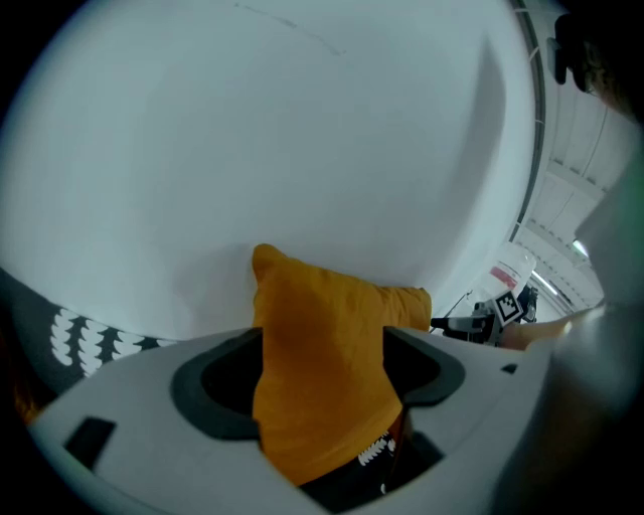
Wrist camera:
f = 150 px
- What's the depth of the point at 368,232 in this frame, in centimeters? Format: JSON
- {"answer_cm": 17.8}
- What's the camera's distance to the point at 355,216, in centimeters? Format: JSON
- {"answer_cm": 15.7}
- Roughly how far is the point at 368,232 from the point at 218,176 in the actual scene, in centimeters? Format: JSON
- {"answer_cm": 16.0}
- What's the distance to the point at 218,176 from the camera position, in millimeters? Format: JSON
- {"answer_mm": 90}
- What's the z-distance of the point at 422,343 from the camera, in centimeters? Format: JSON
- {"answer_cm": 6.2}
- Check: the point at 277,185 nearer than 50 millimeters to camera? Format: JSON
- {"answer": false}
